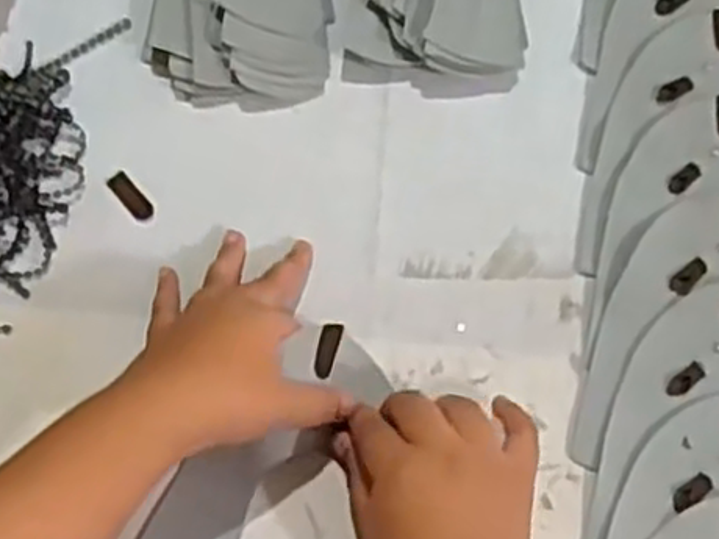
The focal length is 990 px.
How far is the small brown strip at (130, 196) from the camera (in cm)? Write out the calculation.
Edges: (112, 175), (150, 219)
Actual size ≈ 3.1 cm
Size in the image = sqrt((150 - 112)^2 + (219 - 175)^2) = 58 px
Distance from the camera = focal length * actual size / size in the image = 990 * 3.1 / 58 = 52.9 cm
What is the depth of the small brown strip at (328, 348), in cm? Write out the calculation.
Edges: (335, 323), (318, 379)
Actual size ≈ 2.9 cm
Size in the image = sqrt((335 - 318)^2 + (379 - 323)^2) = 59 px
Distance from the camera = focal length * actual size / size in the image = 990 * 2.9 / 59 = 48.7 cm
